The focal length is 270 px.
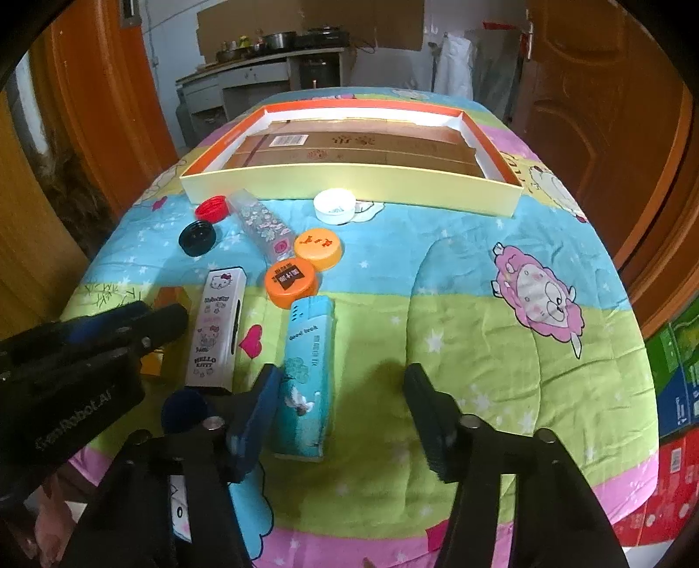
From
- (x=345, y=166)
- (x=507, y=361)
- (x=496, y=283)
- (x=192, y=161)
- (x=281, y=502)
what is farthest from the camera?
(x=192, y=161)

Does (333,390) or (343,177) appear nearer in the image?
(333,390)

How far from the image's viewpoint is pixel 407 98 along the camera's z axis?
17.13 inches

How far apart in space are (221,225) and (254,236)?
5.2cm

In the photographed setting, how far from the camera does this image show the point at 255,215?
17.4 cm

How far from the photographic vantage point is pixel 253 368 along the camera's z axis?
131mm

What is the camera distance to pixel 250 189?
204 millimetres

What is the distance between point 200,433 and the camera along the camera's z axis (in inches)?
2.55

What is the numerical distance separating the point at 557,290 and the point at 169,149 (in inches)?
18.74

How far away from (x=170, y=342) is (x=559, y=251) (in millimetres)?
289

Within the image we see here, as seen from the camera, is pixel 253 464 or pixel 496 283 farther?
pixel 496 283

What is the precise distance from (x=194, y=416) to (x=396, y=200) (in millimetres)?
198

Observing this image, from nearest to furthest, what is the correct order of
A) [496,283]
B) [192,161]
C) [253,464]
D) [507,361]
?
[253,464] < [507,361] < [496,283] < [192,161]

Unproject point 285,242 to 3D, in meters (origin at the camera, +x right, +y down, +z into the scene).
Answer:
(-0.038, -0.036, 0.165)

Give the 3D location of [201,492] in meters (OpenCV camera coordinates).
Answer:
(-0.033, 0.045, 0.044)

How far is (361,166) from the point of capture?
178 mm

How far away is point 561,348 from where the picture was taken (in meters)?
0.124

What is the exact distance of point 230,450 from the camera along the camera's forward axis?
0.210 ft

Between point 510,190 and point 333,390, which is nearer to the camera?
point 333,390

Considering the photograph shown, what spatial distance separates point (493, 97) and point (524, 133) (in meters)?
0.628

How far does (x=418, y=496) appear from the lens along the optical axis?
0.090 meters

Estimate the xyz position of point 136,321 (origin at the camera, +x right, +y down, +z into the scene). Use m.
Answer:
(-0.096, 0.010, 0.097)

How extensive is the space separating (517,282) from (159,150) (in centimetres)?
43.2
